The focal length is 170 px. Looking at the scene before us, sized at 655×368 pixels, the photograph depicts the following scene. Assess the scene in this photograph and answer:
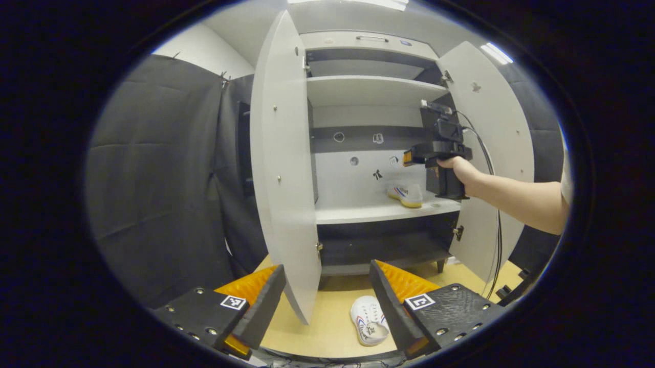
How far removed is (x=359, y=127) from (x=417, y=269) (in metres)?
0.716

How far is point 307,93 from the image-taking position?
0.495 m

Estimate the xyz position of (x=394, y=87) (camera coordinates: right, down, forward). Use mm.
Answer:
(233, -387, 435)

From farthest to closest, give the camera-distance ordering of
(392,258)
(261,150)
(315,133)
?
(315,133) → (392,258) → (261,150)

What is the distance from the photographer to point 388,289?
87 millimetres

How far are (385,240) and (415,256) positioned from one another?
16.2cm

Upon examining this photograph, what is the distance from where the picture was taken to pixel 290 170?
0.742 ft

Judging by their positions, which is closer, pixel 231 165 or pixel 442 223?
pixel 442 223

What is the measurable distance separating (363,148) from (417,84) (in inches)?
14.81

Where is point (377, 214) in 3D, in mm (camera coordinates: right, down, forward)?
(134, 87, 417)

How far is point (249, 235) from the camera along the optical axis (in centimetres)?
79.4

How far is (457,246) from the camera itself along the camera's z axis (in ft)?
1.257

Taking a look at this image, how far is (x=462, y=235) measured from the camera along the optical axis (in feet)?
1.239

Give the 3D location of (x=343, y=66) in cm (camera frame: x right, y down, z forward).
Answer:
(6.5, -57.9, 51.5)

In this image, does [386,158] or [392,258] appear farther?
[386,158]

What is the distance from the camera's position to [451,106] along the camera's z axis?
387mm

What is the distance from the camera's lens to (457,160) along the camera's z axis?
0.243m

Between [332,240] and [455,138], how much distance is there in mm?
593

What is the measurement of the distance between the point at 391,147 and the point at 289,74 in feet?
1.790

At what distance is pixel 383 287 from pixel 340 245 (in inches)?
21.23

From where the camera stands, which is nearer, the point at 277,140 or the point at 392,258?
the point at 277,140

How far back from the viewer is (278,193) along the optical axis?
0.175 meters

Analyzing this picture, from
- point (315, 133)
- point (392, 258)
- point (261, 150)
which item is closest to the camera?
point (261, 150)
